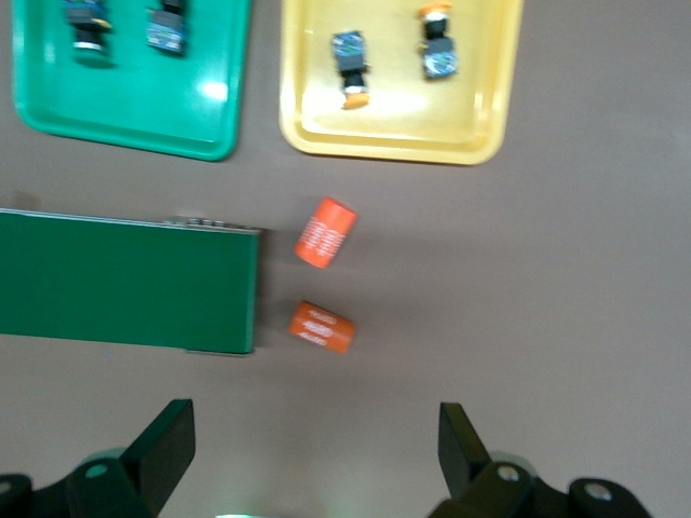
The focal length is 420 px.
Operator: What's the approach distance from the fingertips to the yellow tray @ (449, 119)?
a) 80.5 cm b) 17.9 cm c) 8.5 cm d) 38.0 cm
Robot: d
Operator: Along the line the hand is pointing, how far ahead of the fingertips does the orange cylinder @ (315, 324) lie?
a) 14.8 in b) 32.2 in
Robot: a
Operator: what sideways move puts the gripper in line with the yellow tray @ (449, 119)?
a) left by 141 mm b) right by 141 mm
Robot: b
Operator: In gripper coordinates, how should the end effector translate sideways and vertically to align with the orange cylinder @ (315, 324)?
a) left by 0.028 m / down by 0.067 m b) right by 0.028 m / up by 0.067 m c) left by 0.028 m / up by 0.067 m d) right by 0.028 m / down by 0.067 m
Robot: a
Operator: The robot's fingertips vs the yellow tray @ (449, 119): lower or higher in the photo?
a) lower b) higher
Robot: a
